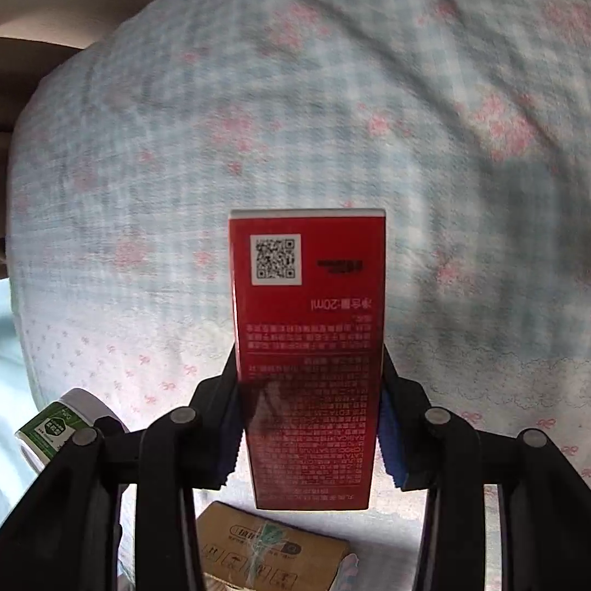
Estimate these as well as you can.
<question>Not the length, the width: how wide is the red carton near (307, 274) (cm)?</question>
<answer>3.9 centimetres</answer>
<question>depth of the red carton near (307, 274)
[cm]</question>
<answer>8.4 centimetres</answer>
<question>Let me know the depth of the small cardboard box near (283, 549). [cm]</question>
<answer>26.1 centimetres</answer>
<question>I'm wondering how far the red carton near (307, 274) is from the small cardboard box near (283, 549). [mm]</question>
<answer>347 millimetres</answer>
